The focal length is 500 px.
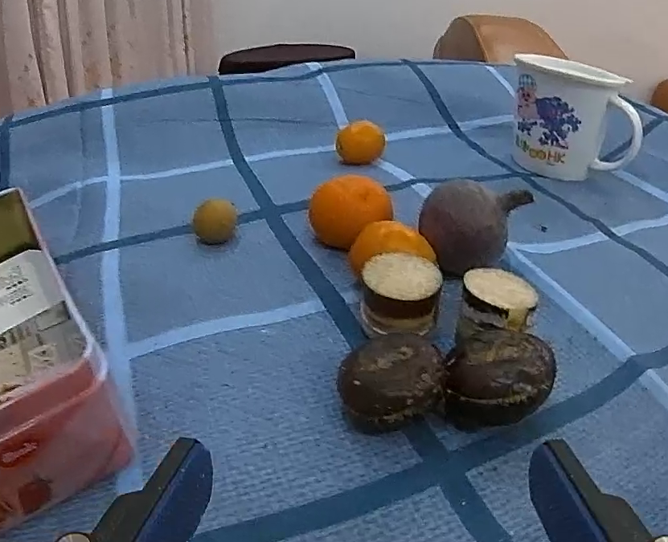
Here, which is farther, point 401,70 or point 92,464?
point 401,70

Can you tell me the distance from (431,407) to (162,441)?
0.324 feet

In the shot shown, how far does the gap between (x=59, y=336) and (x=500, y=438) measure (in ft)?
0.666

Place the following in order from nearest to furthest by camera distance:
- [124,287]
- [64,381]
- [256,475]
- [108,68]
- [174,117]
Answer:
1. [64,381]
2. [256,475]
3. [124,287]
4. [174,117]
5. [108,68]

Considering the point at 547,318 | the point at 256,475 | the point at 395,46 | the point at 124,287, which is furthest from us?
the point at 395,46

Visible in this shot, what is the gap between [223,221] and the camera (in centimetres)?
28.3

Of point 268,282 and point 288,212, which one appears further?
point 288,212

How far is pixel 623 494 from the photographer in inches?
5.53

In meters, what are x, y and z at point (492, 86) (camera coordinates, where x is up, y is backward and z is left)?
(0.210, -0.507, -0.173)

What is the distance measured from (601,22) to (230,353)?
274.7cm

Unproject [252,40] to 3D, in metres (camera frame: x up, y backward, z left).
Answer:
(1.249, -2.449, 0.449)

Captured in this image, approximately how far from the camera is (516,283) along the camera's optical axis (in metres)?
0.203

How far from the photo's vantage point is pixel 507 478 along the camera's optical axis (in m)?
0.152

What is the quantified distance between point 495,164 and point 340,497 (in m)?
0.337

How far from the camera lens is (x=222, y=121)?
1.403 ft

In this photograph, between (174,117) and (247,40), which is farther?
(247,40)

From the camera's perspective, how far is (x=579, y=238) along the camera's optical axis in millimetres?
294

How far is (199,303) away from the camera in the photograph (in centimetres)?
23.8

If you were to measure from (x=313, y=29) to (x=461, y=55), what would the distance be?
117.2 centimetres

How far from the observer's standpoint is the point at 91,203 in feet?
1.102

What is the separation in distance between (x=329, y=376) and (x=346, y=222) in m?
0.097

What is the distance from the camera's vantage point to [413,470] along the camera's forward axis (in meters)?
0.157

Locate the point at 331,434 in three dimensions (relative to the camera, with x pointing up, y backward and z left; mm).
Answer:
(-59, -172, 1)
